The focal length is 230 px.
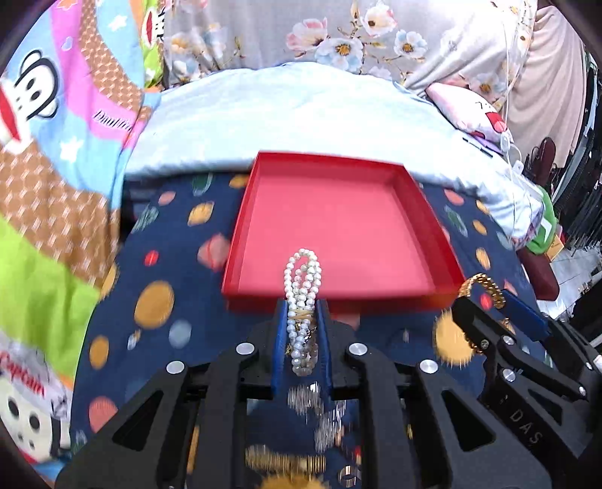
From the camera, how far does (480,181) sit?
0.404m

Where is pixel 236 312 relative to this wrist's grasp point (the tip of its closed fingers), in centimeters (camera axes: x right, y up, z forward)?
(-6.2, -3.2, 8.2)

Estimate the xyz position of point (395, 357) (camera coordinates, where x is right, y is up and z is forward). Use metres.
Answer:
(0.092, -0.111, 0.193)

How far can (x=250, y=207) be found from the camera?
291mm

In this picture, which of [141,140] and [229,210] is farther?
[141,140]

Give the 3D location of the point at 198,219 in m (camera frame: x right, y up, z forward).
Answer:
(-0.142, 0.034, 0.295)

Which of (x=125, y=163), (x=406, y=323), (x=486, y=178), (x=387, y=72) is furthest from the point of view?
(x=387, y=72)

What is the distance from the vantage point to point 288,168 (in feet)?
1.148

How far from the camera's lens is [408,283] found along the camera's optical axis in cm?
25.2

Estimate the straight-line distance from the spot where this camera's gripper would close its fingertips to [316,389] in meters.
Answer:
0.102

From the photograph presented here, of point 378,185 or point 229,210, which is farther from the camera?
point 378,185

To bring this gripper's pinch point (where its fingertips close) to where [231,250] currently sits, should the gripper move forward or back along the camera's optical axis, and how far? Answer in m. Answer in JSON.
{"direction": "forward", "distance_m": 0.071}

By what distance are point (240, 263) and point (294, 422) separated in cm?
17.0

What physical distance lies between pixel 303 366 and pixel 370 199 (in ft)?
0.966

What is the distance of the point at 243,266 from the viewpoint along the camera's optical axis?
249 millimetres

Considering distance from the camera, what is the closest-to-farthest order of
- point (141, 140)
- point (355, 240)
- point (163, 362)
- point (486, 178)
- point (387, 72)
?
1. point (163, 362)
2. point (355, 240)
3. point (141, 140)
4. point (486, 178)
5. point (387, 72)

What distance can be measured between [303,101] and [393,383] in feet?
2.220

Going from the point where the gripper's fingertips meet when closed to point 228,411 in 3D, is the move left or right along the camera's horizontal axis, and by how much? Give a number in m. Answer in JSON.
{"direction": "left", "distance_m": 0.018}

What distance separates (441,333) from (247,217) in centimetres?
26.4

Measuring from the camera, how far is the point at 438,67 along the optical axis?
707 mm

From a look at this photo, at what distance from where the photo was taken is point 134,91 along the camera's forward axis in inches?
15.33

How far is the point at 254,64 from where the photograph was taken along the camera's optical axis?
803 mm

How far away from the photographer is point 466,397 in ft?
0.142

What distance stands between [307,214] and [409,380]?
0.267 meters

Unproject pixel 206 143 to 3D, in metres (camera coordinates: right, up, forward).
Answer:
(-0.169, 0.181, 0.362)

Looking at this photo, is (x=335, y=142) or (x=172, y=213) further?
(x=335, y=142)

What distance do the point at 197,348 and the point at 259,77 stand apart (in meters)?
0.954
